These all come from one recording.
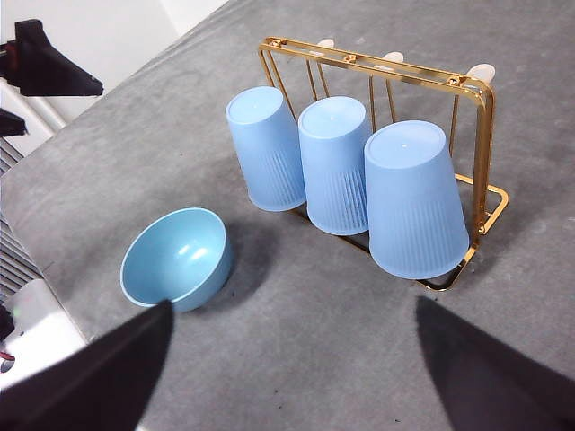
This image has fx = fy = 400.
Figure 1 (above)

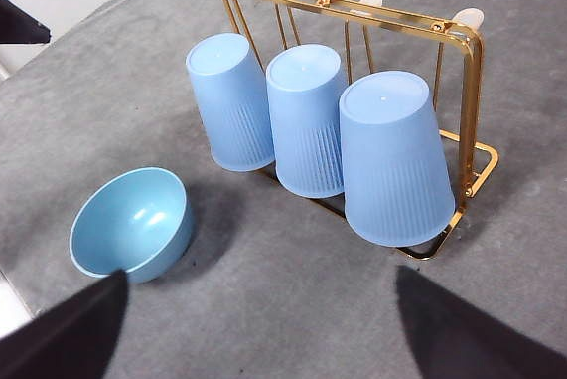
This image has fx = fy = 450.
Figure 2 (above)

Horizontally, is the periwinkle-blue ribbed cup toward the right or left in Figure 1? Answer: right
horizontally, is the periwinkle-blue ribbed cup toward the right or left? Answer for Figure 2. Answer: right
